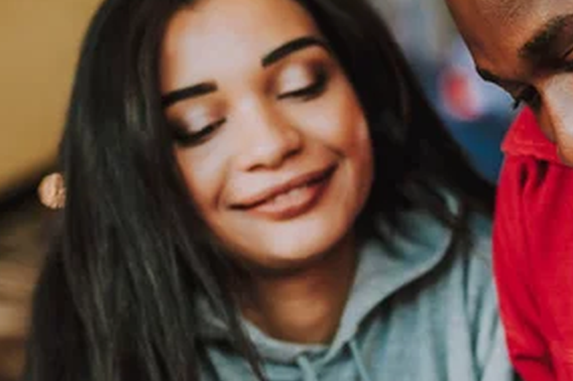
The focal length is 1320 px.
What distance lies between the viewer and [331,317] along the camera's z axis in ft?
5.37

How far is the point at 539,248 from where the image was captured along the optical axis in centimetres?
135

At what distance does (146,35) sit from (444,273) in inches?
18.4

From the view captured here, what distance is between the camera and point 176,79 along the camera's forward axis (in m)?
1.56

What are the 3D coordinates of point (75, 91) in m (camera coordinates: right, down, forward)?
(-0.26, -0.12, 1.69)

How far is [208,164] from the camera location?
153cm

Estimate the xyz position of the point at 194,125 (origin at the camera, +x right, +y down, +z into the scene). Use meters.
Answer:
(-0.11, -0.07, 1.54)

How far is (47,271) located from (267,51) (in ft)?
1.36

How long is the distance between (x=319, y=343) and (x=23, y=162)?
59.0 inches

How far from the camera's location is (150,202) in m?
1.57

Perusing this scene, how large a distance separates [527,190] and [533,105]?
0.17m

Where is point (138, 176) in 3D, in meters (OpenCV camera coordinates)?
(-0.17, -0.02, 1.56)

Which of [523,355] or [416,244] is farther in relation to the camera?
[416,244]

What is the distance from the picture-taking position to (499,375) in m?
1.51

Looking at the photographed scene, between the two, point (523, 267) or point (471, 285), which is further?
point (471, 285)

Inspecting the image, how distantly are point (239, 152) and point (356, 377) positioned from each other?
32cm

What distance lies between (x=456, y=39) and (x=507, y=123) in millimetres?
231

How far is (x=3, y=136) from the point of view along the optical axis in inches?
116

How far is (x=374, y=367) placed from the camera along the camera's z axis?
1606 mm

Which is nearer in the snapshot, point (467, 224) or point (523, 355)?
point (523, 355)

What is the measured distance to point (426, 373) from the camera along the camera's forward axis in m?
1.57
